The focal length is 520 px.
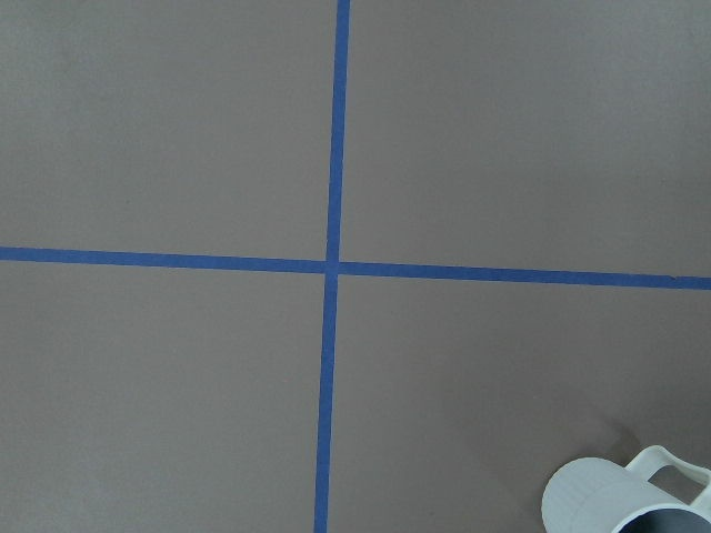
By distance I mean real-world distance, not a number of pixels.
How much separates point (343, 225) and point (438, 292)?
0.088m

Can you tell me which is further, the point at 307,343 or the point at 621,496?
the point at 307,343

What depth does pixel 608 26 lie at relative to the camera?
40.7 cm

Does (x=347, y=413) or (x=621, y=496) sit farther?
(x=347, y=413)

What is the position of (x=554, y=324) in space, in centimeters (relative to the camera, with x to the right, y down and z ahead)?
(15.2, 4.2, 39.6)

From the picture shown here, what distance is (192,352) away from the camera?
1.267 feet

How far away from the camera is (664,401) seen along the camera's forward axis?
39.7 centimetres

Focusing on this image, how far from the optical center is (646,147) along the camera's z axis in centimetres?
40.4

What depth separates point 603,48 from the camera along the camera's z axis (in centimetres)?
40.6

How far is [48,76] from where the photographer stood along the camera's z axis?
391 millimetres

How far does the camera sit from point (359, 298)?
0.392 metres

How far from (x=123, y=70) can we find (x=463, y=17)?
265mm

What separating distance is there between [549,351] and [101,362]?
33.7cm

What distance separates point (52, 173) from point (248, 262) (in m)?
0.161

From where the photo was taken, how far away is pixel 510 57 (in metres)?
0.403

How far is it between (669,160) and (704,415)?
7.89 inches

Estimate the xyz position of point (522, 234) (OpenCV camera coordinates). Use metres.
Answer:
(0.128, -0.027, 0.398)

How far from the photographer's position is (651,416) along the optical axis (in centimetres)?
39.6

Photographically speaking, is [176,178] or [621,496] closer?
[621,496]

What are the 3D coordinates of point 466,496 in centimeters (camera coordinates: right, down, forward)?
(8.3, 17.1, 38.9)

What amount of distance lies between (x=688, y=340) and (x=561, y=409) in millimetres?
113
